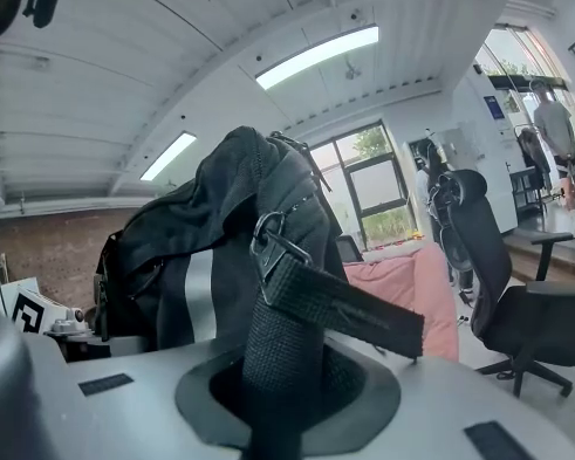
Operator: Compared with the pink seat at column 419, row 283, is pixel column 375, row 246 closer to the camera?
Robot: Nope
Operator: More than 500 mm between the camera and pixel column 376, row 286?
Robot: Yep
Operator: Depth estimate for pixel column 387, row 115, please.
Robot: It's about 242.2 cm away.
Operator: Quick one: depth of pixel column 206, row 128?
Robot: 230.5 cm.
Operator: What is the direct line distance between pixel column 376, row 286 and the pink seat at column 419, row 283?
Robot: They're about 19.2 cm apart.
